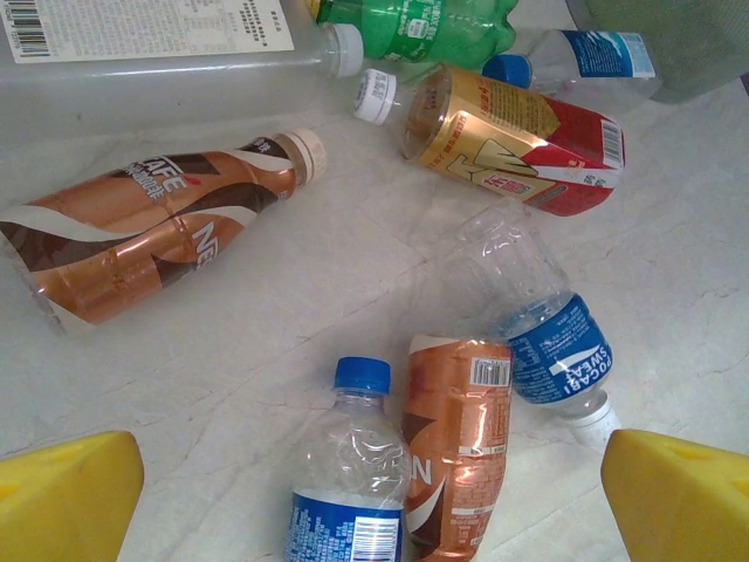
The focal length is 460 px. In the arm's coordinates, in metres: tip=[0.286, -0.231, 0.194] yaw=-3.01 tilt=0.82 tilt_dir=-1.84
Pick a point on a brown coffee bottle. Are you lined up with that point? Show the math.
Brown coffee bottle: pixel (152, 228)
Going straight down, the gripper lands at: (245, 432)
Gap right in the image ≈ -0.053 m
Gap up in the image ≈ 0.086 m
Image right, in the arm's axes = (cos(yaw), sin(yaw)) = (cos(-3.01), sin(-3.01)) = (-0.991, -0.131)
Image up, in the arm's axes = (-sin(yaw), cos(yaw)) = (0.131, -0.991)
Move = gap right × image right + gap up × image up = -0.053 × (-0.991, -0.131) + 0.086 × (0.131, -0.991) = (0.064, -0.078) m
New position = tip + move = (0.286, -0.231) + (0.064, -0.078) = (0.350, -0.309) m
Length of the move = √(0.064² + (-0.078)²) = 0.101 m
Lined up (within 0.02 m)? 0.101 ≥ 0.02, so no
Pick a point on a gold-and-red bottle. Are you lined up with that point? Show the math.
Gold-and-red bottle: pixel (515, 141)
Going straight down, the gripper lands at: (245, 432)
Gap right in the image ≈ 0.140 m
Gap up in the image ≈ 0.169 m
Image right, in the arm's axes = (cos(yaw), sin(yaw)) = (cos(-3.01), sin(-3.01)) = (-0.991, -0.131)
Image up, in the arm's axes = (-sin(yaw), cos(yaw)) = (0.131, -0.991)
Move = gap right × image right + gap up × image up = 0.140 × (-0.991, -0.131) + 0.169 × (0.131, -0.991) = (-0.117, -0.186) m
New position = tip + move = (0.286, -0.231) + (-0.117, -0.186) = (0.169, -0.417) m
Length of the move = √((-0.117)² + (-0.186)²) = 0.220 m
Lined up (within 0.02 m)? 0.220 ≥ 0.02, so no
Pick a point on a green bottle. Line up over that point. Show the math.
Green bottle: pixel (423, 24)
Going straight down, the gripper lands at: (245, 432)
Gap right in the image ≈ 0.085 m
Gap up in the image ≈ 0.246 m
Image right, in the arm's axes = (cos(yaw), sin(yaw)) = (cos(-3.01), sin(-3.01)) = (-0.991, -0.131)
Image up, in the arm's axes = (-sin(yaw), cos(yaw)) = (0.131, -0.991)
Move = gap right × image right + gap up × image up = 0.085 × (-0.991, -0.131) + 0.246 × (0.131, -0.991) = (-0.052, -0.255) m
New position = tip + move = (0.286, -0.231) + (-0.052, -0.255) = (0.234, -0.486) m
Length of the move = √((-0.052)² + (-0.255)²) = 0.260 m
Lined up to begin with (within 0.02 m)? 0.260 ≥ 0.02, so no
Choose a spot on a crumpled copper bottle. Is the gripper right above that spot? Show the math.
Crumpled copper bottle: pixel (459, 438)
Going straight down, the gripper lands at: (245, 432)
Gap right in the image ≈ 0.096 m
Gap up in the image ≈ -0.003 m
Image right, in the arm's axes = (cos(yaw), sin(yaw)) = (cos(-3.01), sin(-3.01)) = (-0.991, -0.131)
Image up, in the arm's axes = (-sin(yaw), cos(yaw)) = (0.131, -0.991)
Move = gap right × image right + gap up × image up = 0.096 × (-0.991, -0.131) + (-0.003) × (0.131, -0.991) = (-0.096, -0.010) m
New position = tip + move = (0.286, -0.231) + (-0.096, -0.010) = (0.190, -0.241) m
Length of the move = √((-0.096)² + (-0.010)²) = 0.097 m
Lined up (within 0.02 m)? 0.097 ≥ 0.02, so no
